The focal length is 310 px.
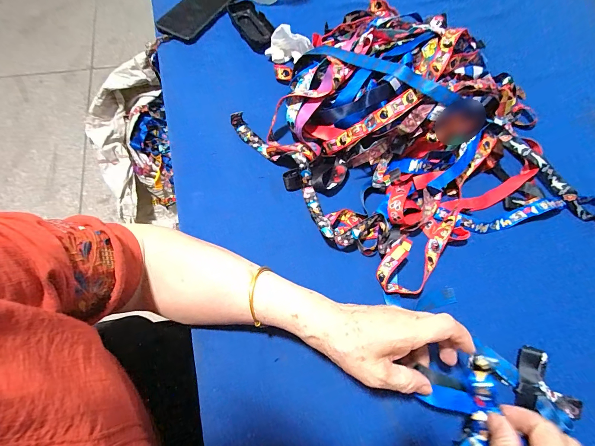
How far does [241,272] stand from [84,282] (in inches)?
5.56

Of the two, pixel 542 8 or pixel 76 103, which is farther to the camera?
pixel 76 103

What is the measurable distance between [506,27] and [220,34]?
58.5cm

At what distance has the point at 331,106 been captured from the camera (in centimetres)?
44.0

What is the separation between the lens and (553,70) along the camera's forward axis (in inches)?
23.94

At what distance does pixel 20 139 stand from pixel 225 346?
5.069ft

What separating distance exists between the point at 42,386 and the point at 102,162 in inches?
38.67

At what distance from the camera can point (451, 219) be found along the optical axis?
1.416 ft

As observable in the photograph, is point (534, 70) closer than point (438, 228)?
No

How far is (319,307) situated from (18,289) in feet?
0.798

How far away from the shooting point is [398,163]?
44.9 centimetres

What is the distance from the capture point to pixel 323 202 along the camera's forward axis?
45.1 centimetres

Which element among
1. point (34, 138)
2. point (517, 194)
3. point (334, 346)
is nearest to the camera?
point (334, 346)

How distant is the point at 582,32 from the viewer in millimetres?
646

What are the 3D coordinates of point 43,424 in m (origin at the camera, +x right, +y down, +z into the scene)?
(-0.166, 0.132, 0.201)

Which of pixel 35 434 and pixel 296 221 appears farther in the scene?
pixel 296 221

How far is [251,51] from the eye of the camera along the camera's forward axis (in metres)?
0.557

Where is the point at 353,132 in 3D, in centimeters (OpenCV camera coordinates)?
(7.7, -12.7, 42.9)

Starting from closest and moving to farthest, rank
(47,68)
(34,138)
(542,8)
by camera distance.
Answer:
(542,8), (34,138), (47,68)

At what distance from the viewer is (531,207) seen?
44.9 cm

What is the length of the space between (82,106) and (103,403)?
1.593 m

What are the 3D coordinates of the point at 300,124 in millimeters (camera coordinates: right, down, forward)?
(5, -141, 440)

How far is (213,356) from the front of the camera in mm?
360
